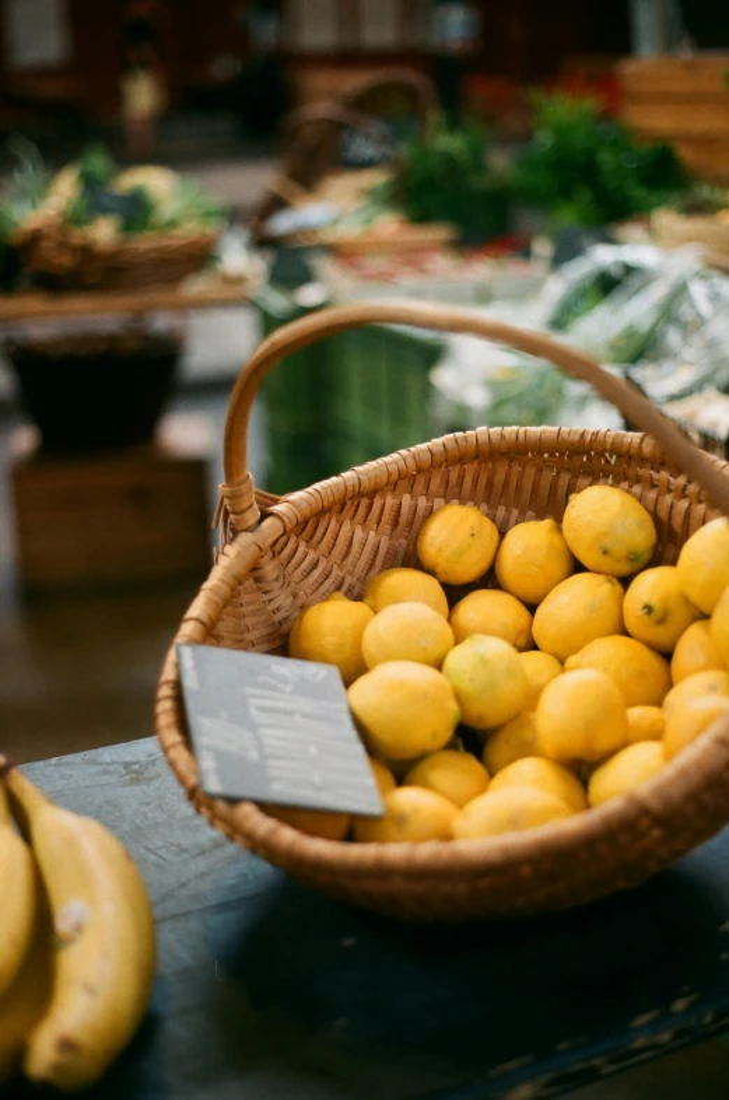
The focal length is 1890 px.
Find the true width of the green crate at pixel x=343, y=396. 0.39 m
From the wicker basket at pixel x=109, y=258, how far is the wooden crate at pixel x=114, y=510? 0.48 m
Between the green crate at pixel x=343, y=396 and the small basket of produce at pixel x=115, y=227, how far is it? 0.56 m
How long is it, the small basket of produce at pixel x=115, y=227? 0.42 m
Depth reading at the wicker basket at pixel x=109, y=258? 3.64 m
